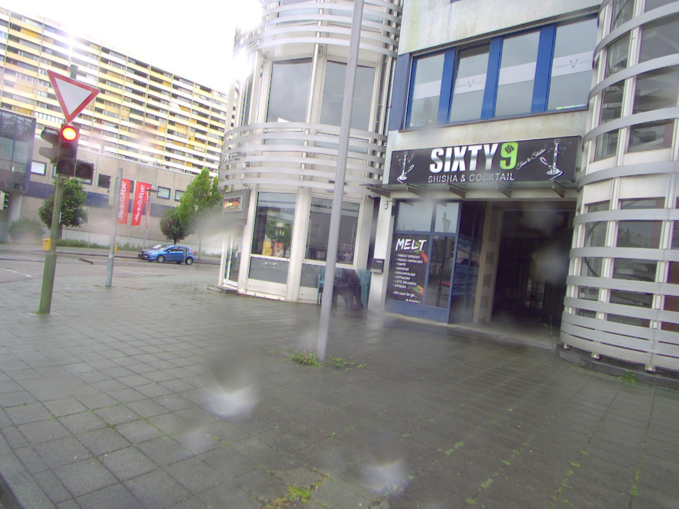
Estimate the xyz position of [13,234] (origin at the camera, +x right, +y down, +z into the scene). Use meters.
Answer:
(-32.13, -1.92, 40.18)

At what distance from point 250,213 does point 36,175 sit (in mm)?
46565

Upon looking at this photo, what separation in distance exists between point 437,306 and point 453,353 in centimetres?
384

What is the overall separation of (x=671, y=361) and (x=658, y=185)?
252cm

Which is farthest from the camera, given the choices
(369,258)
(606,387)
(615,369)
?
(369,258)

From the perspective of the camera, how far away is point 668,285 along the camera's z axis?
6311 millimetres

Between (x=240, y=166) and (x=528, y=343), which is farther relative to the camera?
(x=240, y=166)

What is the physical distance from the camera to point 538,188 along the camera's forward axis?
9479 mm

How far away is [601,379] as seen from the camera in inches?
256

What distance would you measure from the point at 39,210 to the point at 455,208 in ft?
152

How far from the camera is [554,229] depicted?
1639 cm

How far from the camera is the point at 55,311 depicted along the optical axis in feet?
23.9

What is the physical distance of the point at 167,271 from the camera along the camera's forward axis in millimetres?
23656

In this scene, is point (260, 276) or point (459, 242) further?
point (260, 276)

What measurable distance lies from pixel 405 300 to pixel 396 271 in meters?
0.84

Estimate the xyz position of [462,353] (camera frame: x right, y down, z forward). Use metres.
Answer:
(2.08, 1.63, 7.14)

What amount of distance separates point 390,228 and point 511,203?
3345 millimetres

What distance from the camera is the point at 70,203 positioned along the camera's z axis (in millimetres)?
43105

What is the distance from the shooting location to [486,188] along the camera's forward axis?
10160 millimetres

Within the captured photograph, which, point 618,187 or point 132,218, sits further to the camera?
point 132,218

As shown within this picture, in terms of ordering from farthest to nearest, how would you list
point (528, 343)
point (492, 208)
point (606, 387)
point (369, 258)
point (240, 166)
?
point (240, 166)
point (369, 258)
point (492, 208)
point (528, 343)
point (606, 387)

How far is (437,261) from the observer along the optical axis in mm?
10966

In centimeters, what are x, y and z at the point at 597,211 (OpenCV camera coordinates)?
(521, -84, 869)
